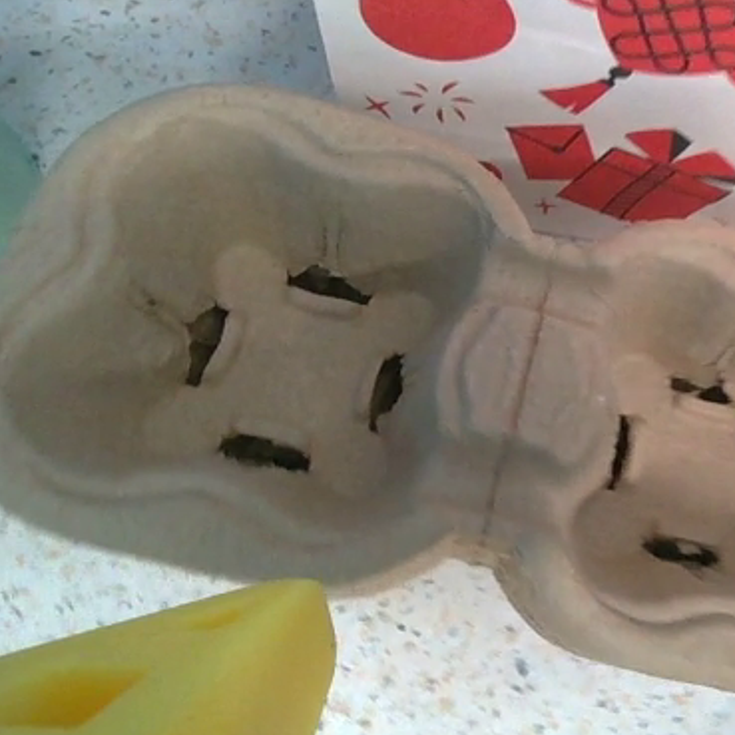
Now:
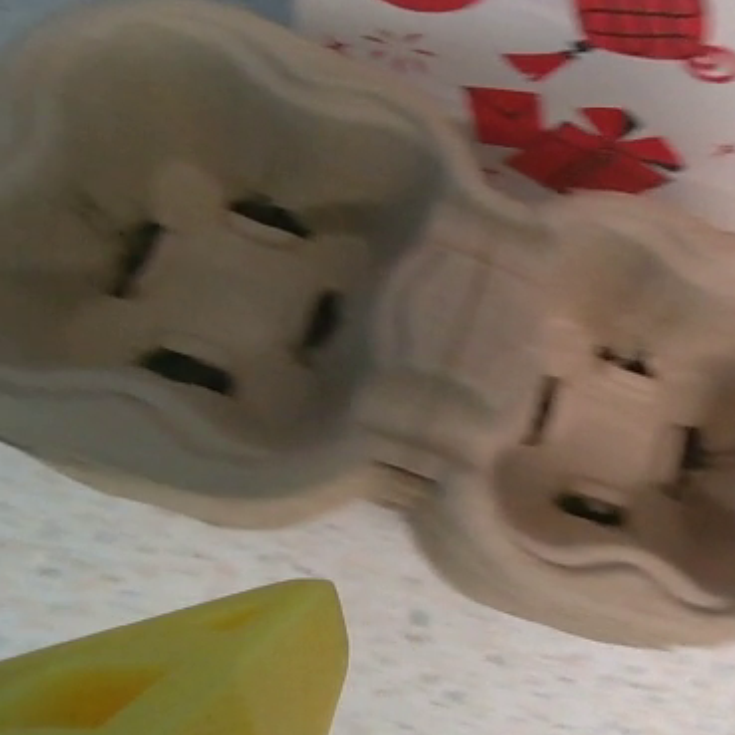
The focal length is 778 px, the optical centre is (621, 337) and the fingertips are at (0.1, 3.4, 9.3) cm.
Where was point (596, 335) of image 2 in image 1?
[667, 367]
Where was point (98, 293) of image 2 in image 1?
[172, 385]
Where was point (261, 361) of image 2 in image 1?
[333, 435]
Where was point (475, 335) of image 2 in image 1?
[537, 390]
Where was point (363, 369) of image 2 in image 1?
[429, 437]
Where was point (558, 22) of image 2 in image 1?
[592, 52]
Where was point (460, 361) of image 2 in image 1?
[525, 419]
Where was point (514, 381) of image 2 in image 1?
[583, 432]
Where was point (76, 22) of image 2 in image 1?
[121, 127]
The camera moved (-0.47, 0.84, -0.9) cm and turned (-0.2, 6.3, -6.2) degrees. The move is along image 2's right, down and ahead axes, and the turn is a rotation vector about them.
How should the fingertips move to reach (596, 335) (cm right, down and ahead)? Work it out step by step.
Match in image 1: (667, 367)
Lens distortion: small
Without the rotation = (667, 367) rotated by (0.2, -6.3, 6.2) degrees = (578, 364)
Parallax in y = 364 - 335 = 29 px
Pixels from centre = 364 - 337 = 27 px
Depth = (focal length × move down - pixels from centre × move ahead) / parallax = (778 × 0.84 - 27 × (-0.9)) / 29 = (653.52 - (-24.3)) / 29 = 677.82 / 29 = 23.4 cm
Right of the camera = (x - centre x) × depth / focal length = (596 - 621) × 23.4 / 778 = -0.8 cm
Down from the camera = (y - centre y) × depth / focal length = (335 - 337) × 23.4 / 778 = -0.1 cm
Offset = (right, down, depth) - fingertips = (-0.8, -0.1, 23.4) - (0.1, 3.4, 9.3) = (-0.9, -3.5, 14.1) cm
If I closed now, would that point be between the fingertips? no
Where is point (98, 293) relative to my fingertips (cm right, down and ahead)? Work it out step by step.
Match in image 1: (172, 385)
Lens distortion: small
Without the rotation = (172, 385) rotated by (0.2, -6.3, 6.2) degrees = (47, 328)
Parallax in x = 47 - 98 = -51 px
Pixels from centre = 47 - 621 = -574 px
Depth = (focal length × move right - pixels from centre × move ahead) / parallax = (778 × (-0.47) - (-574) × (-0.9)) / (-51) = (-365.66 - 516.6) / (-51) = -882.26 / (-51) = 17.3 cm
Right of the camera ≈ -11.8 cm
Down from the camera ≈ -1.0 cm
Offset = (right, down, depth) - fingertips = (-11.8, -1.0, 17.3) - (0.1, 3.4, 9.3) = (-11.9, -4.4, 8.0) cm
If I closed now, would that point be between the fingertips? no
